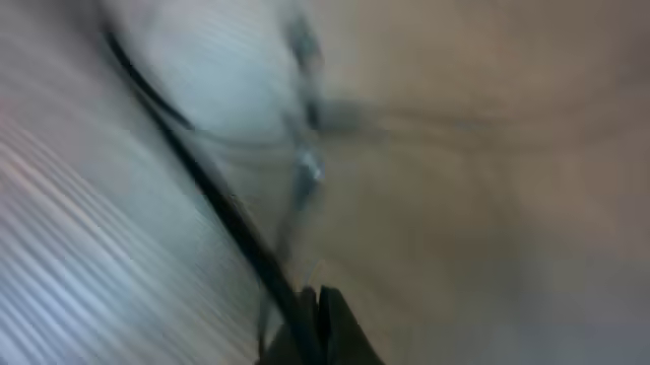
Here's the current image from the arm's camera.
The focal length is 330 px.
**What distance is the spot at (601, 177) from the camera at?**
~16.8 cm

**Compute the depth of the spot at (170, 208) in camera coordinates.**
~19.4 cm

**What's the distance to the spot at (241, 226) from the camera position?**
~18.6 cm

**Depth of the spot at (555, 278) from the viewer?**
~15.9 cm

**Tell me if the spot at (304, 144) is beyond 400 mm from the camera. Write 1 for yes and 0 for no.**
0

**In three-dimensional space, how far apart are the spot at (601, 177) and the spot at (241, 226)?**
~19.3 cm

